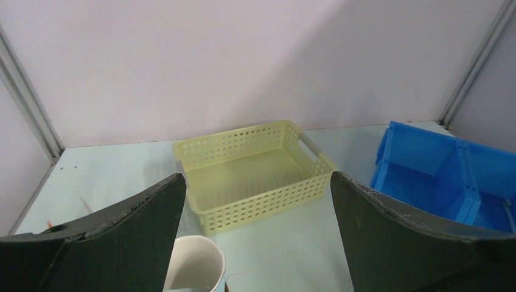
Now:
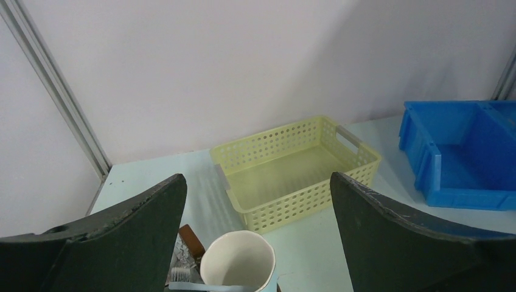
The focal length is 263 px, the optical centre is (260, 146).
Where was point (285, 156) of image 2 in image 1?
[248, 156]
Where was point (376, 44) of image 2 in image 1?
[346, 58]
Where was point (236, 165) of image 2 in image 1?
[198, 161]
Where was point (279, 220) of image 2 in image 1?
[235, 221]
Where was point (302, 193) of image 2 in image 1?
[259, 198]
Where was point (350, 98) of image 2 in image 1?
[317, 106]
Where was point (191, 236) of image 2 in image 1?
hidden
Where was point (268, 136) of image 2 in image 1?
[232, 136]
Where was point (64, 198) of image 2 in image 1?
[4, 181]
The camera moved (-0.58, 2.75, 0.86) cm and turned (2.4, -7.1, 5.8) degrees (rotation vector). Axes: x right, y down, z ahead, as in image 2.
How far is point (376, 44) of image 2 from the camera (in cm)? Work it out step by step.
Match in image 1: (346, 58)
Lens distortion: small
With the camera's turn undone = (346, 58) rotated by (-2.4, 7.1, -5.8) degrees = (373, 56)
Parallax in y = 56 − 44 = 12 px
Pixels from centre = 56 − 146 = -90 px
Depth = (focal length × move down − pixels from centre × move ahead) ÷ parallax = (263 × 2.75 − (-90) × 0.86) ÷ 12 = (723.25 − (-77.4)) ÷ 12 = 800.65 ÷ 12 = 66.7 cm
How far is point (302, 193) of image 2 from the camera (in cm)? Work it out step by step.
Match in image 1: (259, 198)
Lens distortion: small
With the camera's turn undone = (259, 198) rotated by (-2.4, 7.1, -5.8) degrees = (298, 208)
Parallax in y = 208 − 193 = 15 px
Pixels from centre = 208 − 146 = 62 px
Depth = (focal length × move down − pixels from centre × move ahead) ÷ parallax = (263 × 2.75 − 62 × 0.86) ÷ 15 = (723.25 − 53.32) ÷ 15 = 669.93 ÷ 15 = 44.7 cm
